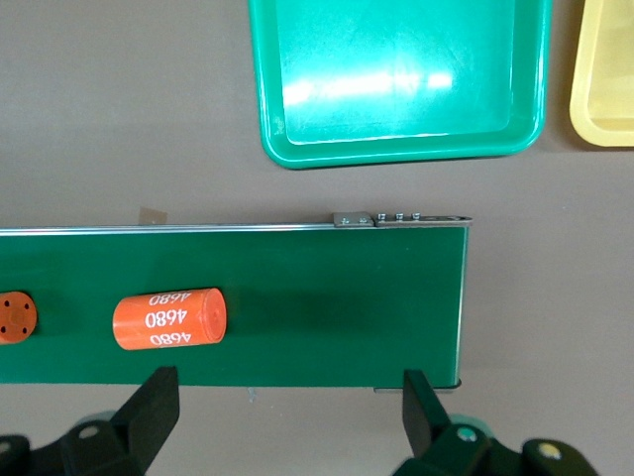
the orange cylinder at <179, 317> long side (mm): 89
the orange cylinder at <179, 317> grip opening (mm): 44
